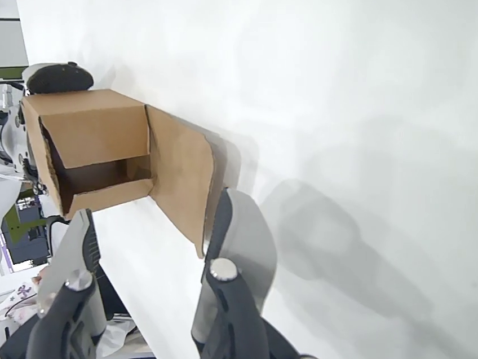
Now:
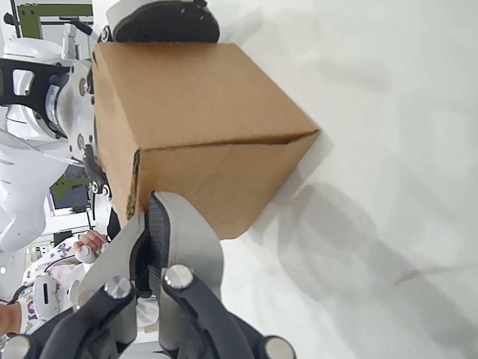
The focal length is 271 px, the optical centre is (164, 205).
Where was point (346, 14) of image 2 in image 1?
[145, 78]
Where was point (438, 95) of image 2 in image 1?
[174, 107]
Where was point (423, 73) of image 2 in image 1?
[169, 100]
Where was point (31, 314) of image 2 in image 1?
out of view
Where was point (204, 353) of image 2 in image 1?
on the gripper
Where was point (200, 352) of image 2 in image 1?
on the gripper
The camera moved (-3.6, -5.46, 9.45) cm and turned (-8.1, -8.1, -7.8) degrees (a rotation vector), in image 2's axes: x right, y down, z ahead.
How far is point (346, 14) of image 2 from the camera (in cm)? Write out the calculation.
Match in image 1: (145, 78)
Lens distortion: too large to triangulate
Depth by eye ≈ 8.9 cm
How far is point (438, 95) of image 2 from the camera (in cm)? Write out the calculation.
Match in image 1: (174, 107)
Lens distortion: too large to triangulate
Depth by eye ≈ 7.0 cm
